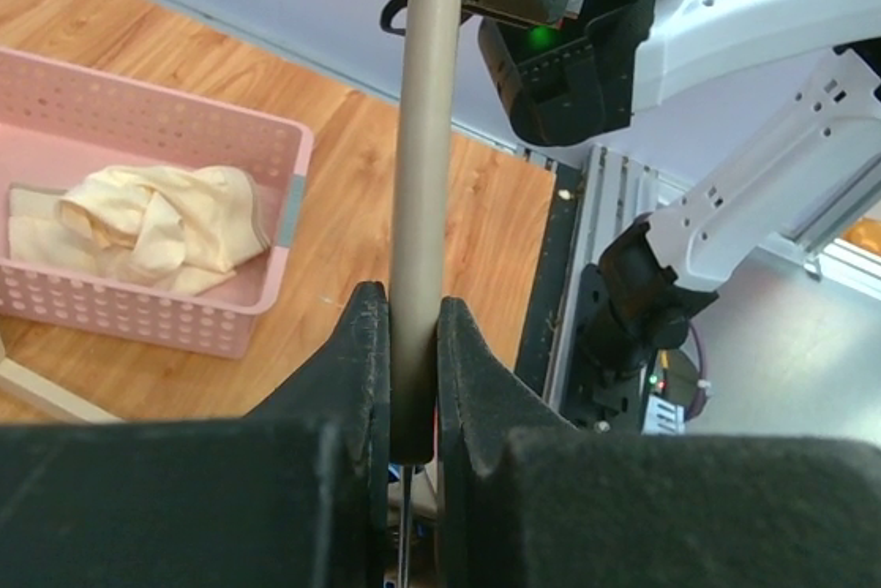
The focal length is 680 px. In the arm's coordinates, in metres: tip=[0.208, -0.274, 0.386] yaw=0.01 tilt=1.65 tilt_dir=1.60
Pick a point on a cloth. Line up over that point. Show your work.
Cloth: pixel (155, 226)
Going straight down, the gripper lands at: (422, 306)
Gap right in the picture ≈ -0.134 m
Gap up in the picture ≈ 0.248 m
Picture right, in the arm's axes = (cos(yaw), sin(yaw)) = (cos(0.01), sin(0.01)) = (1.000, 0.010)
Picture up, in the arm's axes = (-sin(yaw), cos(yaw)) = (-0.010, 1.000)
Move = gap right * picture right + gap up * picture up = -0.134 * (1.000, 0.010) + 0.248 * (-0.010, 1.000) = (-0.136, 0.247) m
Target = tip + move = (0.208, -0.274) + (-0.136, 0.247) = (0.072, -0.027) m
Length of the move = sqrt((-0.136)^2 + 0.247^2) = 0.282 m
Lined up to begin with (within 0.02 m)? 0.282 >= 0.02, so no
